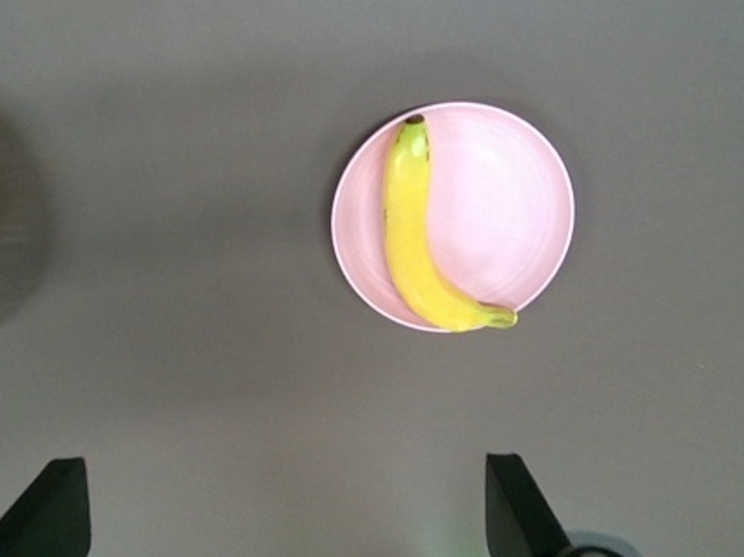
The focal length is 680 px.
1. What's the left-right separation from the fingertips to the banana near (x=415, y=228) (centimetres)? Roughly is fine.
right: 8 centimetres
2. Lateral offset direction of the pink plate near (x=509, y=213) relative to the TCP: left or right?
right
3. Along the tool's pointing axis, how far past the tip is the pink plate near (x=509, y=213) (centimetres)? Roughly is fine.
41 centimetres
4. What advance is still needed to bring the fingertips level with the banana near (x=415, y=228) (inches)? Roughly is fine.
15 inches
